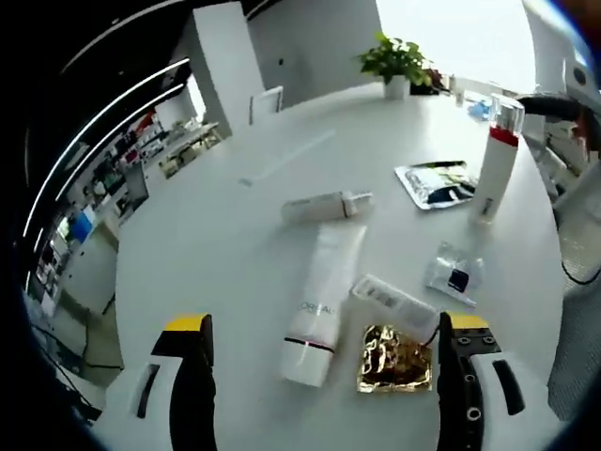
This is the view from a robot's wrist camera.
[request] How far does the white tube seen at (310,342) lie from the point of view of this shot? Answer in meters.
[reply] The white tube seen at (310,342) sits about 0.137 meters away.
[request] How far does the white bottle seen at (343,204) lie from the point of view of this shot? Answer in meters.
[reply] The white bottle seen at (343,204) sits about 0.249 meters away.
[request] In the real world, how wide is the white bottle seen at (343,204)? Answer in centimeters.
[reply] Somewhere near 3.2 centimeters.
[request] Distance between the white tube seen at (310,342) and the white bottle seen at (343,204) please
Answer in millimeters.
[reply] Around 168 millimeters, point to point.
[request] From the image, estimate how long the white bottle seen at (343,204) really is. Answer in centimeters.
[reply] Roughly 11.8 centimeters at its longest.
